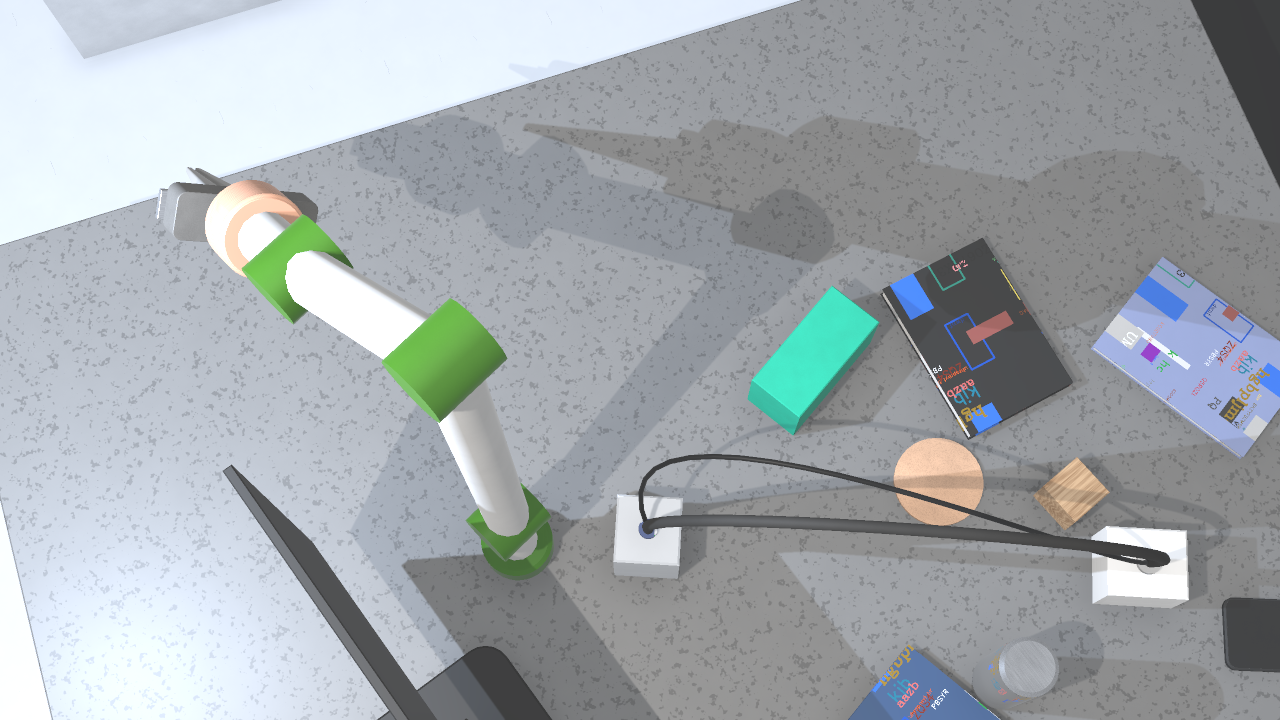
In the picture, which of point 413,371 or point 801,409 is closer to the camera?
point 413,371

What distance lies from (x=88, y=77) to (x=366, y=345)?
1950mm

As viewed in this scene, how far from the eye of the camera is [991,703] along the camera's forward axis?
159.5 centimetres

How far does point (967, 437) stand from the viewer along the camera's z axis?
169.1cm

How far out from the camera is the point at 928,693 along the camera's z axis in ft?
5.268

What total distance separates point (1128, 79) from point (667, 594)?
732mm

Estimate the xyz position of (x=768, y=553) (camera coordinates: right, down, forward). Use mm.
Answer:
(125, 188, 1660)

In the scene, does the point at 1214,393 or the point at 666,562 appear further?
the point at 1214,393

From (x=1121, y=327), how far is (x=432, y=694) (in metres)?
0.771

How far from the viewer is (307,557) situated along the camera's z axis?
1.326m

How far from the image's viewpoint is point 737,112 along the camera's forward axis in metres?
1.790

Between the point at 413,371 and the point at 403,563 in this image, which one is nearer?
the point at 413,371

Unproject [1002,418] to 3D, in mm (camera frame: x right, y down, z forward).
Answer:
(357, 58, 1681)

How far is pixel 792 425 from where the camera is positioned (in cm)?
166.2

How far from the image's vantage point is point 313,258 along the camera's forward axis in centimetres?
115.3

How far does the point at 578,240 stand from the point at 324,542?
0.397 metres

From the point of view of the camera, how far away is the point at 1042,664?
1.497 meters
